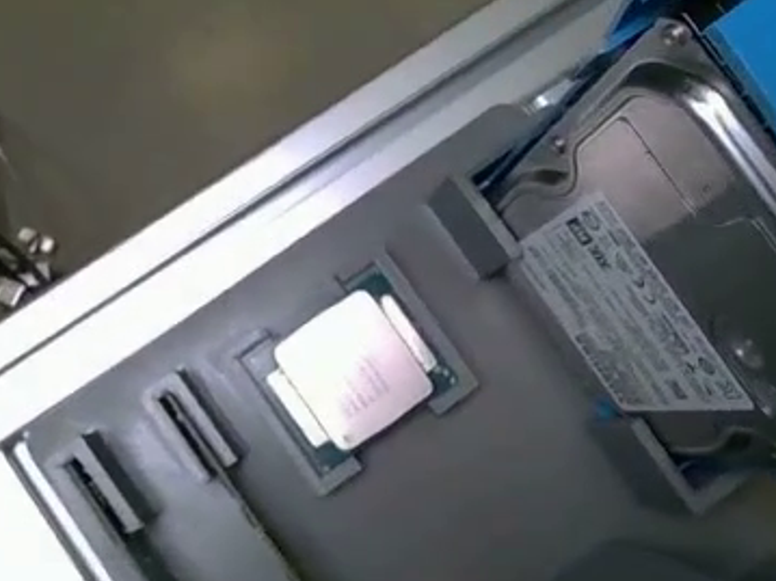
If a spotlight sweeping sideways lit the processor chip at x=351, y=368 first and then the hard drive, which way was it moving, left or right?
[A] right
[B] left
A
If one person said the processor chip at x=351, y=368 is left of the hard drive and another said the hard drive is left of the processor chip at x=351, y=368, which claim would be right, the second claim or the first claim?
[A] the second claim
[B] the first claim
B
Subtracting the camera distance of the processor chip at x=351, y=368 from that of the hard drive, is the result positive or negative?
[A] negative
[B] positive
A
